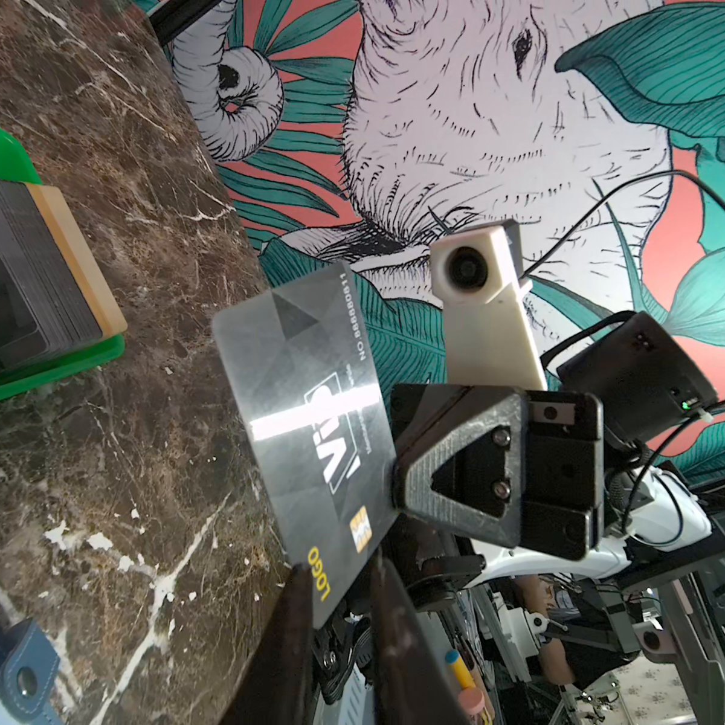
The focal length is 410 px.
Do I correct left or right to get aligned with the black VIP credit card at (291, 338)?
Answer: left
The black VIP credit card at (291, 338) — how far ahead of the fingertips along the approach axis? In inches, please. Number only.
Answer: 1.4
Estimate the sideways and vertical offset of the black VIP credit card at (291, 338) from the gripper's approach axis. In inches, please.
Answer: left by 0.4; up by 1.6
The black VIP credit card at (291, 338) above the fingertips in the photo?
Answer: yes
